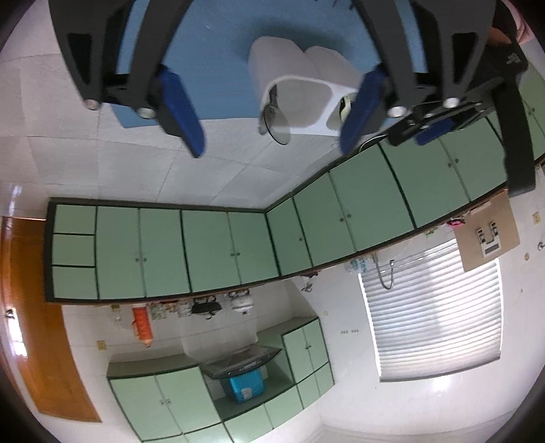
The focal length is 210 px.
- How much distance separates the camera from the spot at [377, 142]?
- 4.5 ft
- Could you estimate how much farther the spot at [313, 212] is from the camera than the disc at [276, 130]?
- 5.2 ft
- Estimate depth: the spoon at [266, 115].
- 0.6 ft
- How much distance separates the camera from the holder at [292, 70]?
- 0.5 ft
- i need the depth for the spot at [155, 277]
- 4.2 ft
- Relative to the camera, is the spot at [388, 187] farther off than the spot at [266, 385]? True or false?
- False
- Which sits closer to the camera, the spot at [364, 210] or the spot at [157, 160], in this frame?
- The spot at [157, 160]
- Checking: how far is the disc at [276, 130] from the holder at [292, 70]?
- 0.2 ft
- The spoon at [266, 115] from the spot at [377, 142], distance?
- 4.9 ft
